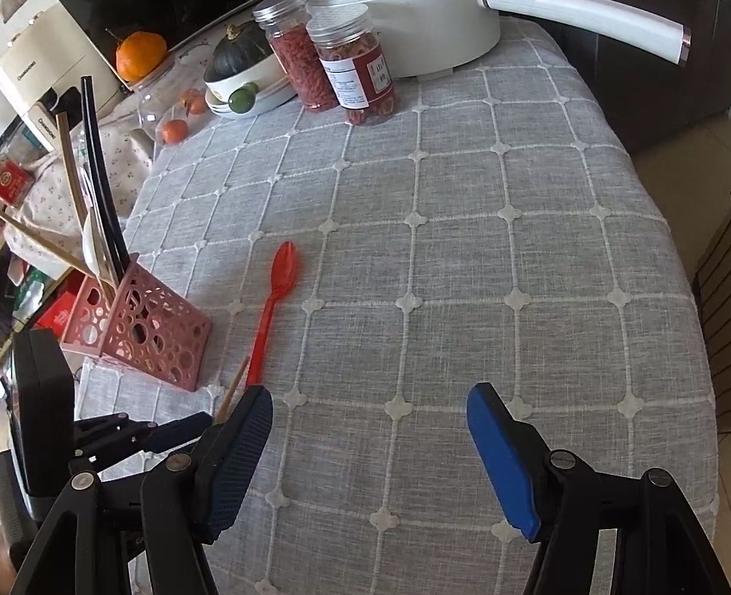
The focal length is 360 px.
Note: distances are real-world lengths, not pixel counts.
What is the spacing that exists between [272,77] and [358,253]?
267mm

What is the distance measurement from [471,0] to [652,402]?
37.9 centimetres

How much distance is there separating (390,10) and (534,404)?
0.350 m

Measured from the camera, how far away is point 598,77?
35.4cm

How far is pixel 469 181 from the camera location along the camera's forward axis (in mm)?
270

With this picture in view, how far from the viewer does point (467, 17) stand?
0.273m

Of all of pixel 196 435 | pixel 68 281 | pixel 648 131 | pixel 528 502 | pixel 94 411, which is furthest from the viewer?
pixel 68 281

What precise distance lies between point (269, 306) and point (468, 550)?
0.222m

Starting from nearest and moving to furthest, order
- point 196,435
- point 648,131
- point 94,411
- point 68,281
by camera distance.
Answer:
point 196,435, point 94,411, point 648,131, point 68,281

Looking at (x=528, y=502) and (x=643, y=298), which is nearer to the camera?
(x=528, y=502)

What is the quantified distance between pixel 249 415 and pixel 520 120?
32.1cm

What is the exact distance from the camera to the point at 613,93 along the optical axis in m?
0.384

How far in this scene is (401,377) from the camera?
0.221 metres

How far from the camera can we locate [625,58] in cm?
33.0

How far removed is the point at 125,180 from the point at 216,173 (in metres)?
0.360

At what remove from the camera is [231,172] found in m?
0.378

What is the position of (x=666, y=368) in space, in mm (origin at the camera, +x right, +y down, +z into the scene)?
(185, 44, 160)

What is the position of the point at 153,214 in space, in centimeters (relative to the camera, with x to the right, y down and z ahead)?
(-27.7, -10.8, 40.1)

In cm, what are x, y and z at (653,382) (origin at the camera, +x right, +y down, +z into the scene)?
(17.3, 5.1, 16.1)

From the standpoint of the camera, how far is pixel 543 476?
0.068 m

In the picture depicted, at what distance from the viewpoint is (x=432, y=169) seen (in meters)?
0.288

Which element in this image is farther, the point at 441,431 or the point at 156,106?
the point at 156,106

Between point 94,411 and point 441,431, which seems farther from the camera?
point 94,411
